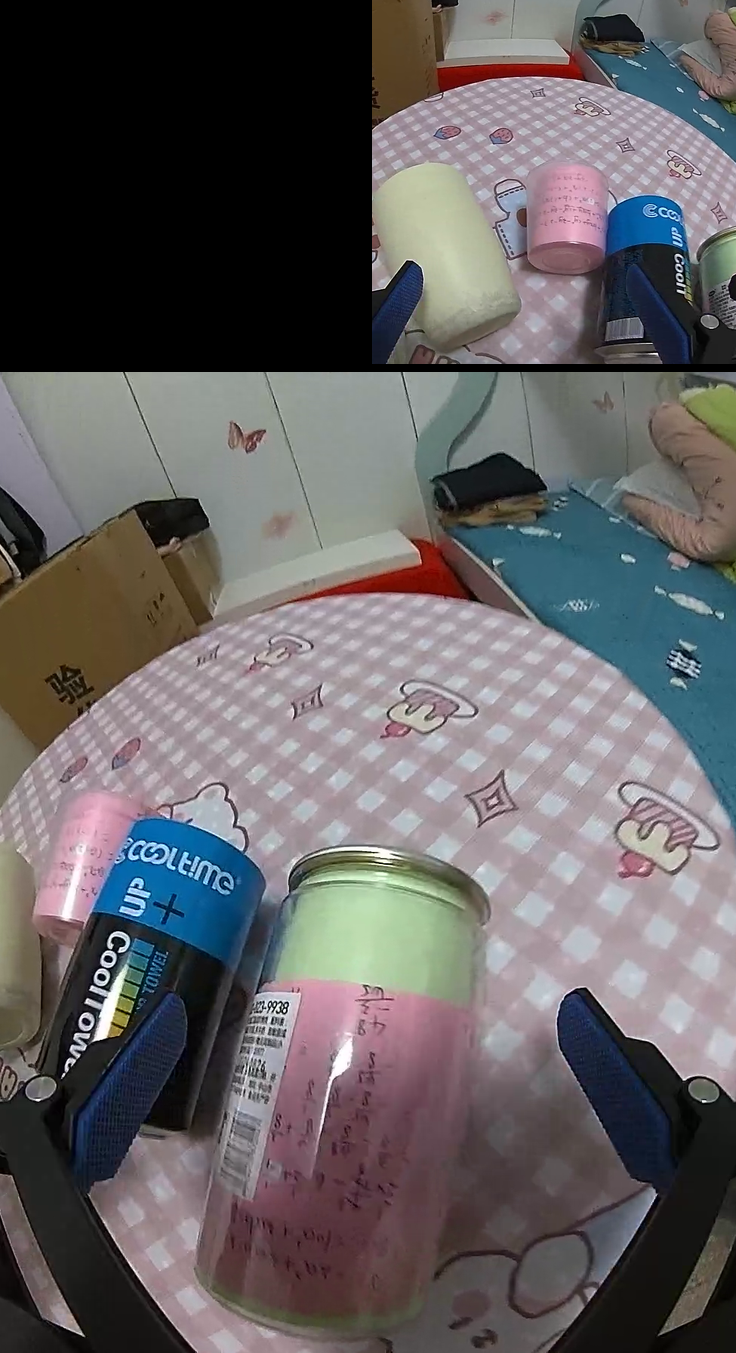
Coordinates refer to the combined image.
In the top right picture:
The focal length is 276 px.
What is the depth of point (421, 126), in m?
0.33
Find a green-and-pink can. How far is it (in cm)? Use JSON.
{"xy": [735, 263], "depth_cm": 15.6}
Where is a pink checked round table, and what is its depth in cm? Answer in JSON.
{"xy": [569, 133], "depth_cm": 33.3}
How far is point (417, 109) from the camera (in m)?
0.35
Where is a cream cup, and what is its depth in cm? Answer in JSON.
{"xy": [441, 249], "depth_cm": 14.1}
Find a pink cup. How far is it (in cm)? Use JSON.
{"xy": [566, 224], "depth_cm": 17.8}
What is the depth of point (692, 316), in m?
0.07
